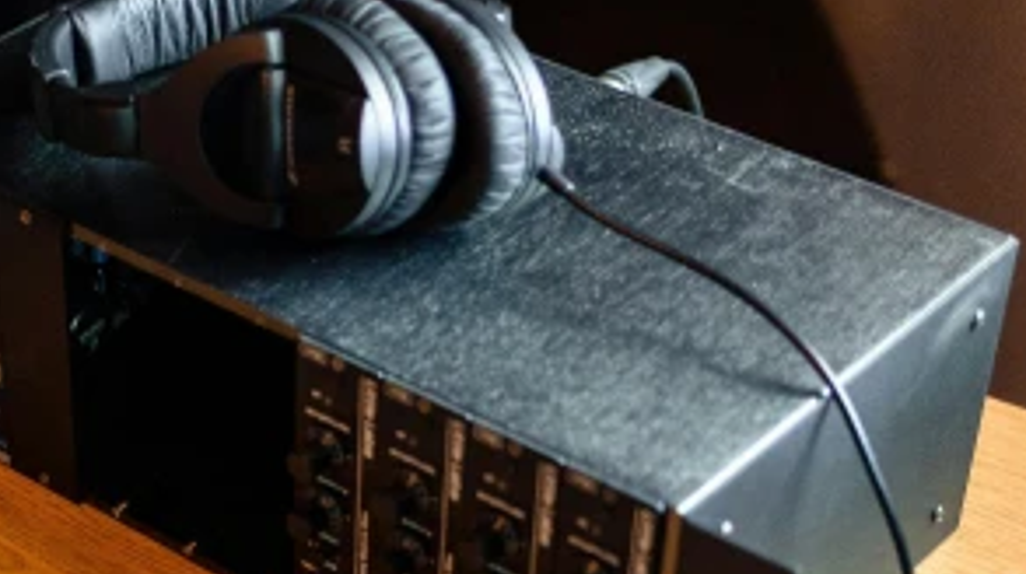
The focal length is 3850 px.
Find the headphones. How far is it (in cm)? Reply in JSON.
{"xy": [302, 89], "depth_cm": 147.7}
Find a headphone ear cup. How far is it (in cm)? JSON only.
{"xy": [411, 92], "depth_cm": 146.8}
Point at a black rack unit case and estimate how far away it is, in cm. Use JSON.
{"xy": [442, 404], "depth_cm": 143.9}
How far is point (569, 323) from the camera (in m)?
1.483
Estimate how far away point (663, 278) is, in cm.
150.7
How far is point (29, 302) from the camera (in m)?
1.586
